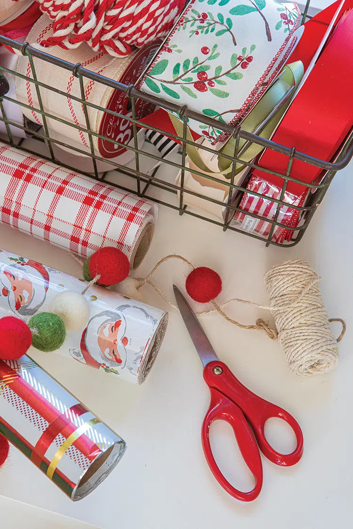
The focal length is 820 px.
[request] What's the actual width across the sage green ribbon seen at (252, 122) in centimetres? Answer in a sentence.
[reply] It measures about 2.6cm.
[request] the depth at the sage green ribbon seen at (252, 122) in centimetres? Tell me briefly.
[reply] Looks like 71.6cm.
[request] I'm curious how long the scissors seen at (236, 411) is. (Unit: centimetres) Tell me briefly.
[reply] Estimated 19.7cm.
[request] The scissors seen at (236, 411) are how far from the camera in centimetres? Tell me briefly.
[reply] Around 72.7cm.
